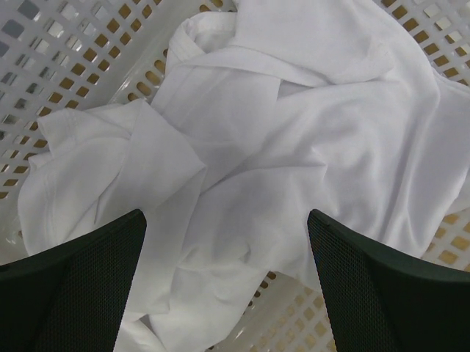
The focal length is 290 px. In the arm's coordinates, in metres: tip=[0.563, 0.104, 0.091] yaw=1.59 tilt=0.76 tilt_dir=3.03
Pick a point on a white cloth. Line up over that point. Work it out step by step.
White cloth: at (307, 113)
Spot straight below the gripper: (220, 204)
Offset right in the image ~ 0.055 m
Offset up in the image ~ 0.056 m
Image right, in the arm's axes = (cos(yaw), sin(yaw)) = (cos(1.59), sin(1.59)) = (-0.019, 1.000)
Image up, in the arm's axes = (-sin(yaw), cos(yaw)) = (-1.000, -0.019)
Move = offset right * image right + offset up * image up = 0.055 * (-0.019, 1.000) + 0.056 * (-1.000, -0.019) = (-0.057, 0.054) m
New position = tip + move = (0.563, 0.104) + (-0.057, 0.054) = (0.506, 0.158) m
Distance to move = sqrt((-0.057)**2 + 0.054**2) = 0.079 m
Already lined up (within 0.02 m)? 0.079 >= 0.02, so no
